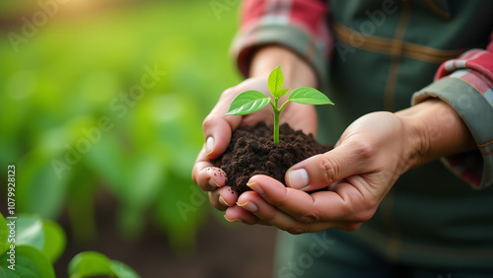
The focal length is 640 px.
From the look of it, the young plant at pixel (277, 93) is 52.8 centimeters from the camera.
From the lens, the spot at (440, 144) is about 54.0 centimeters away.
The camera sees the spot at (338, 6) at a depth of 67.3 centimeters.
Looking at the spot at (490, 70) and the spot at (414, 189), the one further back is the spot at (414, 189).
Straight-line distance, the spot at (414, 189) to the young plant at pixel (277, 93): 20.3 centimeters.
